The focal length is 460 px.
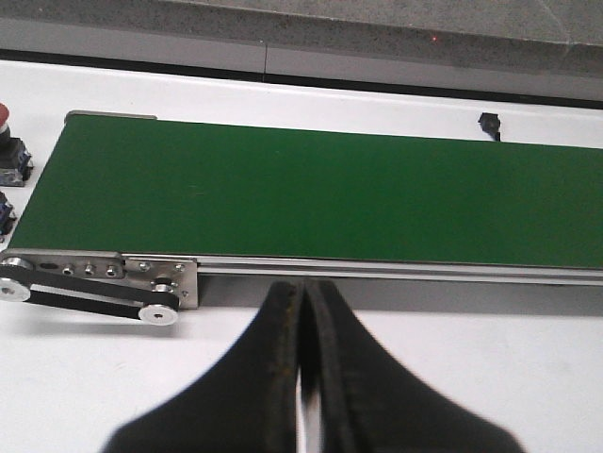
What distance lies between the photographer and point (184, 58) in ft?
1.90

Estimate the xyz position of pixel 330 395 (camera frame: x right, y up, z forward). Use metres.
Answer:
(0.004, -0.029, 0.070)

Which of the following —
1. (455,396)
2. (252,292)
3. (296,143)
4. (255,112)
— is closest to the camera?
(455,396)

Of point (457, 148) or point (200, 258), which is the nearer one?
point (200, 258)

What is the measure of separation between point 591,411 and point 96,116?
47.4 cm

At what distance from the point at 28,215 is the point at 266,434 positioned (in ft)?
1.11

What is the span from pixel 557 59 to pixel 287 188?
1.390 ft

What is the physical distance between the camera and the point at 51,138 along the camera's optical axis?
0.49 m

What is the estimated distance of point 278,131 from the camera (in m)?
0.43

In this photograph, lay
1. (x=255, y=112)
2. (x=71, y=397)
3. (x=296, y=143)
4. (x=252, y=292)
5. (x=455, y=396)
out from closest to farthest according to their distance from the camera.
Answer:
(x=71, y=397) < (x=455, y=396) < (x=252, y=292) < (x=296, y=143) < (x=255, y=112)

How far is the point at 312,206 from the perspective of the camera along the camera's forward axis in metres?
0.37

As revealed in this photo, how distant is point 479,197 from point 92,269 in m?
0.31

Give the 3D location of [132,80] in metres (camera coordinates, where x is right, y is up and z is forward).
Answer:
(-0.207, 0.152, 0.567)

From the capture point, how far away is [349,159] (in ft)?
1.37

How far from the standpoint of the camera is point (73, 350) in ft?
1.12

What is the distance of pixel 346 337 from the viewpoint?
8.7 centimetres

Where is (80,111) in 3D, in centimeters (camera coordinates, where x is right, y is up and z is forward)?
(-19.8, 8.3, 41.5)

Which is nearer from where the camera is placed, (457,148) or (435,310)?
(435,310)

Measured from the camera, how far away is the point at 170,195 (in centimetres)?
36.3

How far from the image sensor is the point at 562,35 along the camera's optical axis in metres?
0.58

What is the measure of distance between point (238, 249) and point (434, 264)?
14.8 centimetres

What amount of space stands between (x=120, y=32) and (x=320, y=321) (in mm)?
553

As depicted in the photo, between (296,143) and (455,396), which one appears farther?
(296,143)
